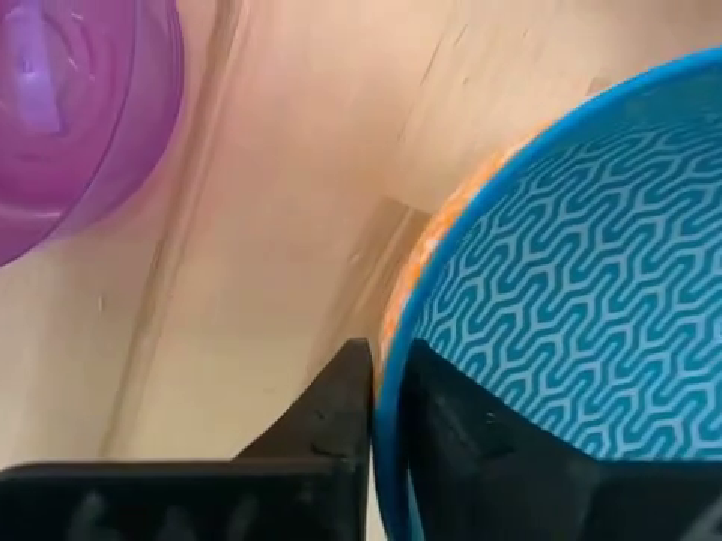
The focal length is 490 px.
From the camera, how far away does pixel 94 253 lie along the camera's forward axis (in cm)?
16.6

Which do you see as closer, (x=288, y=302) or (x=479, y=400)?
(x=479, y=400)

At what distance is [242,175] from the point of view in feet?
0.52

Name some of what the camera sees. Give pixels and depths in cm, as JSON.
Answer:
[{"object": "bowl", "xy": [606, 271], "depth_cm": 11.9}]

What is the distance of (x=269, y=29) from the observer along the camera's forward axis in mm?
148

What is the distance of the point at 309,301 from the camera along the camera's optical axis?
163 mm

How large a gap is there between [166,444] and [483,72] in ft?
0.55

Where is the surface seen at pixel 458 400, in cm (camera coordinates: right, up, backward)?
(1.5, -2.0, -7.5)

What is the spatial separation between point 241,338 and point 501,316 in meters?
0.09

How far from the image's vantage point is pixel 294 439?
2.45 inches

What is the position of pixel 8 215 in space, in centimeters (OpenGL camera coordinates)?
(-11.7, 1.8, -15.6)

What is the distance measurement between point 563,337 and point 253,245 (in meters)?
0.10

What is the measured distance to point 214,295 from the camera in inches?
6.51

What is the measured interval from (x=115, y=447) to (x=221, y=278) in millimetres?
81

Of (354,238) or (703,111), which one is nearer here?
(703,111)

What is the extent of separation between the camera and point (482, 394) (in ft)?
0.26

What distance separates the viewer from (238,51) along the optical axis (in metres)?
0.15

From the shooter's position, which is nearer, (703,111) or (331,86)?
(703,111)
